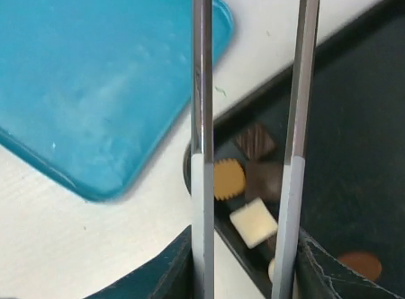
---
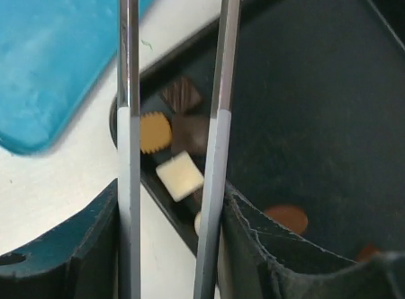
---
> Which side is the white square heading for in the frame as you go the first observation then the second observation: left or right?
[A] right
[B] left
[B] left
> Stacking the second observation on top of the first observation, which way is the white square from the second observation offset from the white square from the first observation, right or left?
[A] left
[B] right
[A] left
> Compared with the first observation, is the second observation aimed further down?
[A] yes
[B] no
[A] yes
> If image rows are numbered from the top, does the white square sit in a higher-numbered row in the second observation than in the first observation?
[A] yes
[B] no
[B] no
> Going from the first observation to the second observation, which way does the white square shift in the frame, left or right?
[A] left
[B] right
[A] left
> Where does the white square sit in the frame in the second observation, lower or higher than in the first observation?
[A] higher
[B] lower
[A] higher
